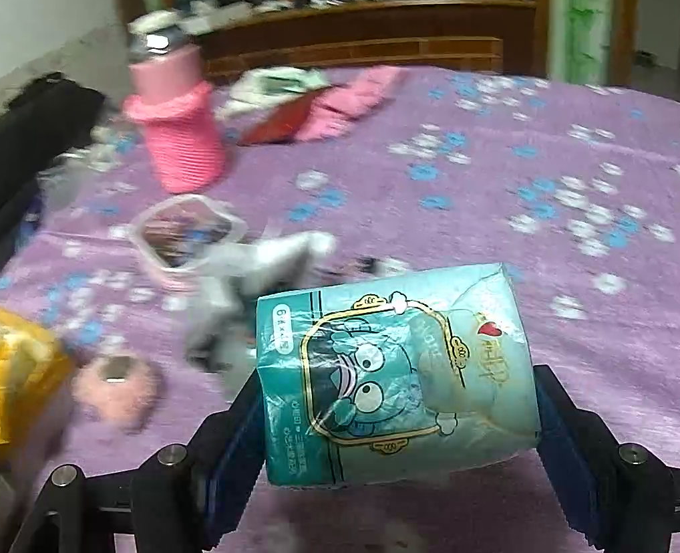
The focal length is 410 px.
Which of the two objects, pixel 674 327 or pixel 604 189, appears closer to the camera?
pixel 674 327

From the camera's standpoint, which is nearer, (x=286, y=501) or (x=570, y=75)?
(x=286, y=501)

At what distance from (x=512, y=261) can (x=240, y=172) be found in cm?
28.3

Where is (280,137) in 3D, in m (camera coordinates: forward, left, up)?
(0.436, 0.069, 0.152)

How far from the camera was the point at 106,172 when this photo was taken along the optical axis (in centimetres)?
48.9

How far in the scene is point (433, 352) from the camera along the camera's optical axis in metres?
0.102

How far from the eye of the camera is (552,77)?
958mm

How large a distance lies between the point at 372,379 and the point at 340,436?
0.056 feet

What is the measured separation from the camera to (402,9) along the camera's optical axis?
914mm

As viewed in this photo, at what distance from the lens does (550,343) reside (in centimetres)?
19.9

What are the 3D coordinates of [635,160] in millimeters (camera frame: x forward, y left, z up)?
(326, -295, 118)

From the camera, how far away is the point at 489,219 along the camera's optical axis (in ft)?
0.953

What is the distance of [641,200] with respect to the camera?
27.7 centimetres

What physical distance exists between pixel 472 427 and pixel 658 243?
0.256m

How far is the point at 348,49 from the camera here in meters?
1.032

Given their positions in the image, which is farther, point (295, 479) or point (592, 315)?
point (592, 315)

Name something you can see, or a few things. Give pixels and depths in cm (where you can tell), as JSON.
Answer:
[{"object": "pink knitted bottle cover", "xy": [179, 127], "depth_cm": 34.9}, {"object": "teal tissue pack", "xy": [396, 375], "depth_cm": 10.1}, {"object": "purple flowered tablecloth", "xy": [629, 221], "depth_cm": 26.1}, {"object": "clear container", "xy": [186, 234]}, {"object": "cluttered wooden counter", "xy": [363, 6], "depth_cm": 92.9}]

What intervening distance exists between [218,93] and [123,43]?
129.4 cm
